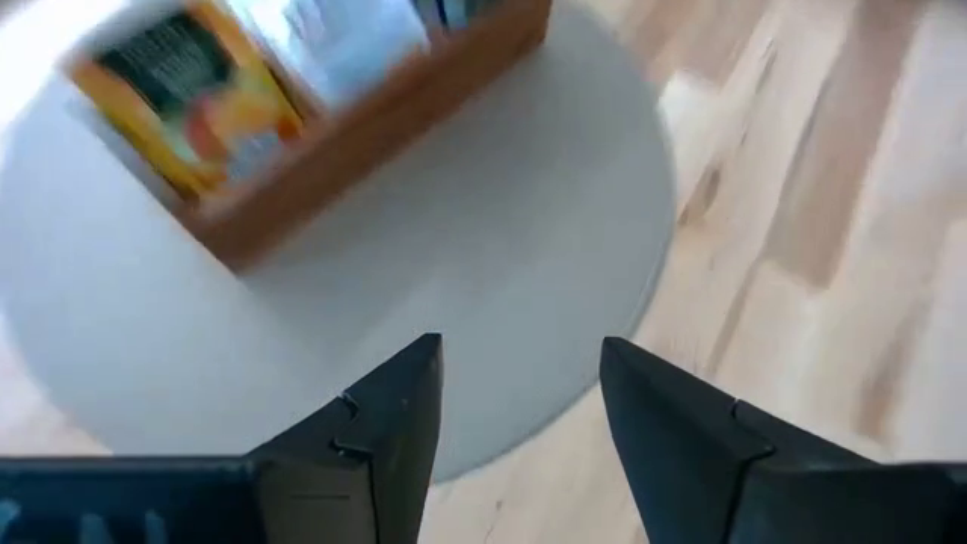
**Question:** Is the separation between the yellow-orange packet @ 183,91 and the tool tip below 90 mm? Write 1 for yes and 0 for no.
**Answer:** 0

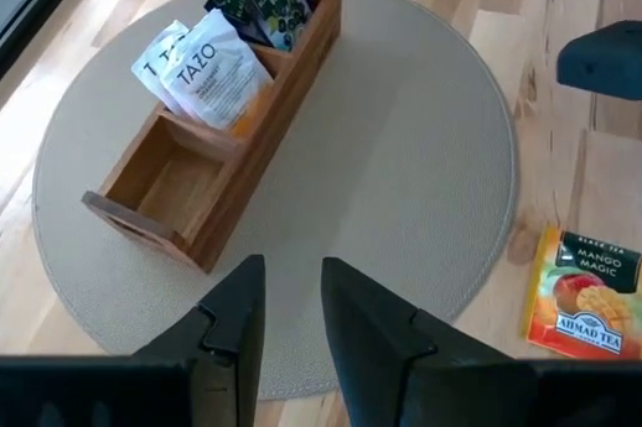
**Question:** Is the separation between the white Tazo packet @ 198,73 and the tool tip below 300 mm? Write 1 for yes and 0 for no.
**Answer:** 1

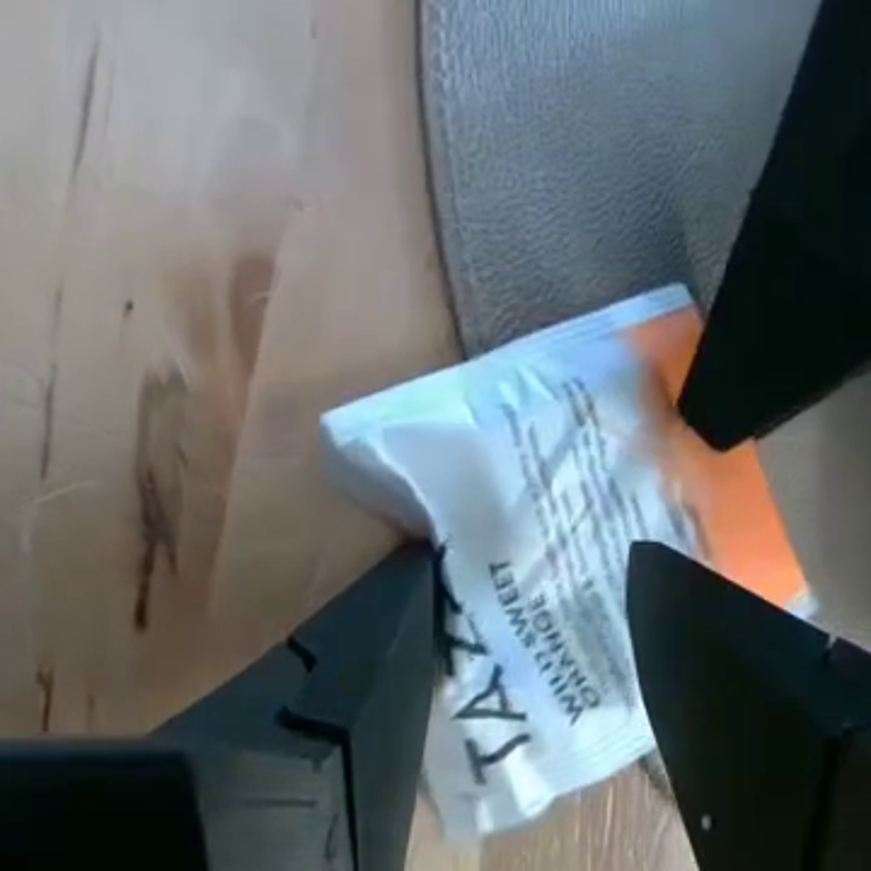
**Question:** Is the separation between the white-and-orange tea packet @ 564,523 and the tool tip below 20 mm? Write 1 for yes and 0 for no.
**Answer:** 1

